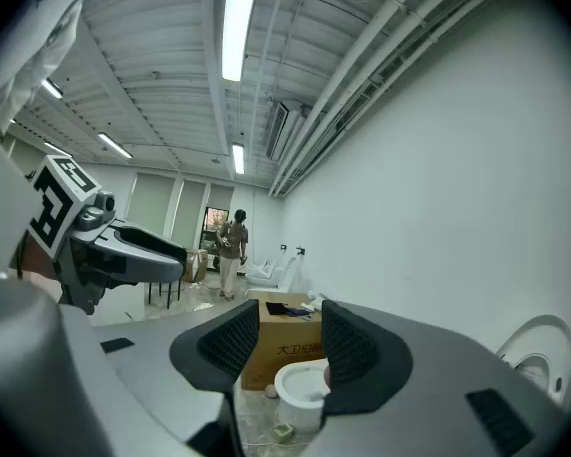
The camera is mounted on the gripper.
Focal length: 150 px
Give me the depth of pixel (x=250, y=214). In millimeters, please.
4136 mm
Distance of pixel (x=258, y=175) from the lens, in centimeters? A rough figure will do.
378 cm
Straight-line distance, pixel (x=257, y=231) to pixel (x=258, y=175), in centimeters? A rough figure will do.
149 cm
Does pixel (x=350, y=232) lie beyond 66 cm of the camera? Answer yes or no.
yes
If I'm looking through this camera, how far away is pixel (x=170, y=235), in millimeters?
3633 mm
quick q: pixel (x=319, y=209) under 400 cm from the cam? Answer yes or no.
yes
